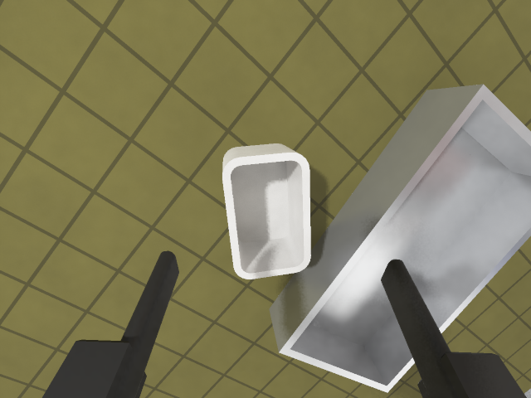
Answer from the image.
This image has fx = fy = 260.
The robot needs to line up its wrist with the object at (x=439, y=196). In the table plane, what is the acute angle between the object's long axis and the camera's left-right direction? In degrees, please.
57 degrees.
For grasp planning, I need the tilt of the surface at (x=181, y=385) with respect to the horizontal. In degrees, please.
0 degrees.
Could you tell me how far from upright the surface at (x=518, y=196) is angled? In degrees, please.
0 degrees.
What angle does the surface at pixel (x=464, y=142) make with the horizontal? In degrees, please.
0 degrees.
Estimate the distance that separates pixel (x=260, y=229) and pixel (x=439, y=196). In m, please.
0.194 m.
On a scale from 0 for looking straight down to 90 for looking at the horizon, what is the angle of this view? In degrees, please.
20 degrees.
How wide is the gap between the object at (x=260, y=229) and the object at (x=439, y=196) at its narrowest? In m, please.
0.029 m.
